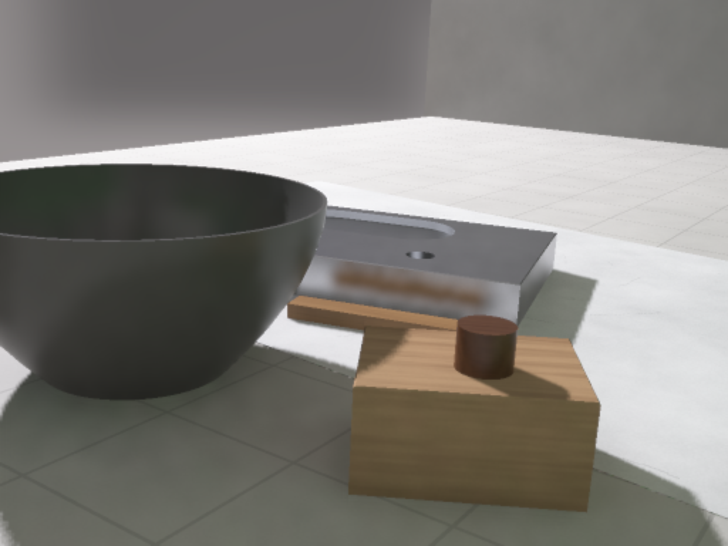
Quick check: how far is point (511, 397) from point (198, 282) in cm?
9 centimeters
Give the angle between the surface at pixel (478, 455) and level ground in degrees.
90°
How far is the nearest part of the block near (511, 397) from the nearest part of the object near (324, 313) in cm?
7 centimeters
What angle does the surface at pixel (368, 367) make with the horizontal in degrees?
0°
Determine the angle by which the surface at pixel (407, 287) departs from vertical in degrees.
0°
